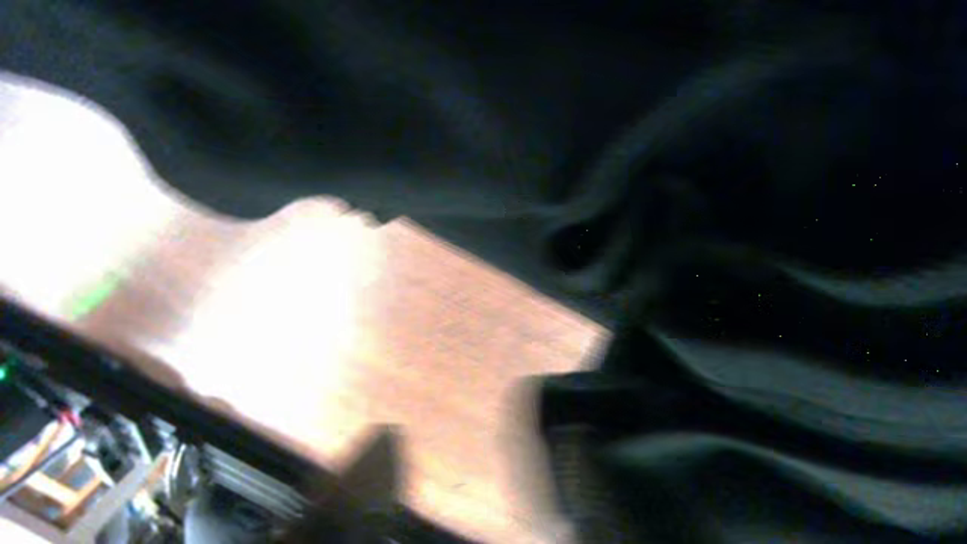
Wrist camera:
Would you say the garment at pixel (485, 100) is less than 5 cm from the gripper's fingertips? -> no
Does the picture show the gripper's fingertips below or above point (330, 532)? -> above
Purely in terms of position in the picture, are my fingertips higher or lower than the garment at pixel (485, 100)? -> lower
